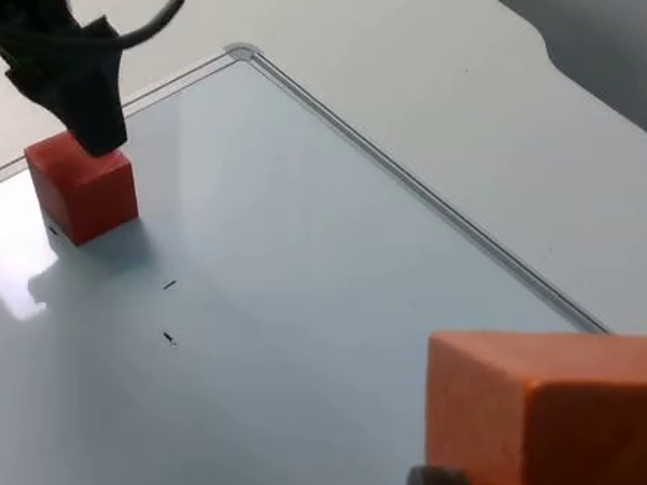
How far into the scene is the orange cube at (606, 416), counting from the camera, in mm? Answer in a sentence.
Looking through the camera, the orange cube at (606, 416) is about 90 millimeters away.

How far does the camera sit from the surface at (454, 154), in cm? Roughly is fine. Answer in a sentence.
The estimated depth of the surface at (454, 154) from the camera is 70 centimeters.

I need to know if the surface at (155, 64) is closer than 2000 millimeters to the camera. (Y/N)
Y

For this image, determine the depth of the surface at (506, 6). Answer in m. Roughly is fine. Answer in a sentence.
In this image, the depth of the surface at (506, 6) is roughly 0.83 meters.

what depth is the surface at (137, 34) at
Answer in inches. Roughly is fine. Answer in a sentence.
The distance from the camera to the surface at (137, 34) is 18 inches.

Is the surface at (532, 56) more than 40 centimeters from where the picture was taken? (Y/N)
Y

